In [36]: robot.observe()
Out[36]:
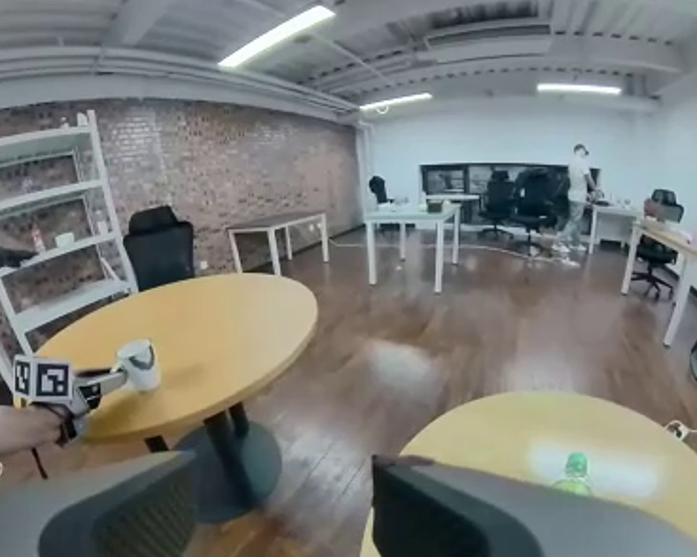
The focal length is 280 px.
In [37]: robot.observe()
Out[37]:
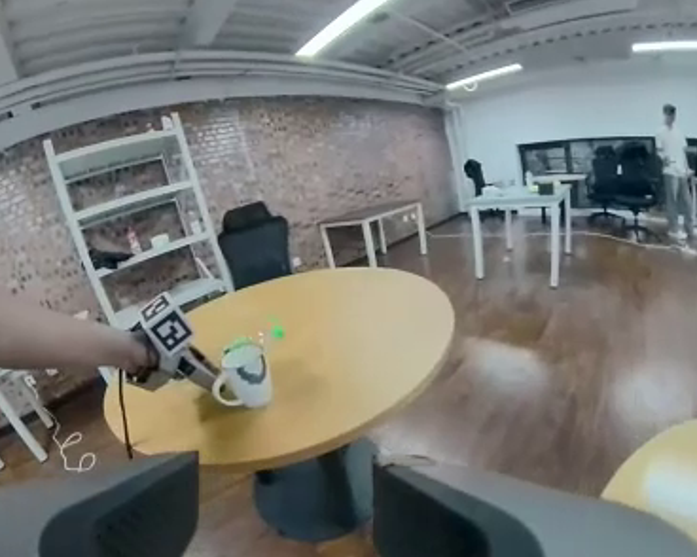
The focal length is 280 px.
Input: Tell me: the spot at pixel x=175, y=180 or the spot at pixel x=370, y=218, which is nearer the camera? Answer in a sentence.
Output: Measured from the camera, the closer of the spot at pixel x=175, y=180 and the spot at pixel x=370, y=218 is the spot at pixel x=175, y=180.
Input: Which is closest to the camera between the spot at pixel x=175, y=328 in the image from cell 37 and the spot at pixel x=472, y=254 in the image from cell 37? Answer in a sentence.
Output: In the comparison between the spot at pixel x=175, y=328 in the image from cell 37 and the spot at pixel x=472, y=254 in the image from cell 37, the closer to the camera is the spot at pixel x=175, y=328 in the image from cell 37.
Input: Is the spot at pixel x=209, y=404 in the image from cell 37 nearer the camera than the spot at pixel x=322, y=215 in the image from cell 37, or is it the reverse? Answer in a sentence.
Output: When the spot at pixel x=209, y=404 in the image from cell 37 and the spot at pixel x=322, y=215 in the image from cell 37 are compared by distance to the camera, the closer is the spot at pixel x=209, y=404 in the image from cell 37.
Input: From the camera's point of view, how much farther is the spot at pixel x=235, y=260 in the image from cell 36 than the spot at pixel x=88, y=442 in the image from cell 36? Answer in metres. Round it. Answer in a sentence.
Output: Along the optical axis, the spot at pixel x=235, y=260 in the image from cell 36 is offset behind the spot at pixel x=88, y=442 in the image from cell 36 by 3.1 metres.
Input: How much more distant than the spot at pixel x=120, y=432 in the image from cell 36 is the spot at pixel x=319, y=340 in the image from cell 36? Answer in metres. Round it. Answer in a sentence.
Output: The camera's distance to the spot at pixel x=319, y=340 in the image from cell 36 is greater than its distance to the spot at pixel x=120, y=432 in the image from cell 36 by 1.7 metres.
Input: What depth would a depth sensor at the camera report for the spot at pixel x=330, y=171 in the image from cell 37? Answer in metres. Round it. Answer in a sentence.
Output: The distance between the lens and the spot at pixel x=330, y=171 in the image from cell 37 is 3.6 metres.
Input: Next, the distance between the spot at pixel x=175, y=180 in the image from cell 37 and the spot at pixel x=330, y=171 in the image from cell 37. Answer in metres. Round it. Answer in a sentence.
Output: The spot at pixel x=175, y=180 in the image from cell 37 and the spot at pixel x=330, y=171 in the image from cell 37 sit about 1.9 metres from each other.
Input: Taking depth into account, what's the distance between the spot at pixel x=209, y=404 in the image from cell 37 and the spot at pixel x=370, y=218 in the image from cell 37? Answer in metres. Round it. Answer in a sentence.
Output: Between the spot at pixel x=209, y=404 in the image from cell 37 and the spot at pixel x=370, y=218 in the image from cell 37, the distance is 2.7 metres.
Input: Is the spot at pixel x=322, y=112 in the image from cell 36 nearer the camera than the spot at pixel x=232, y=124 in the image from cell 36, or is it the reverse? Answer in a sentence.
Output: Checking the spot at pixel x=322, y=112 in the image from cell 36 against the spot at pixel x=232, y=124 in the image from cell 36, the one with less depth is the spot at pixel x=232, y=124 in the image from cell 36.
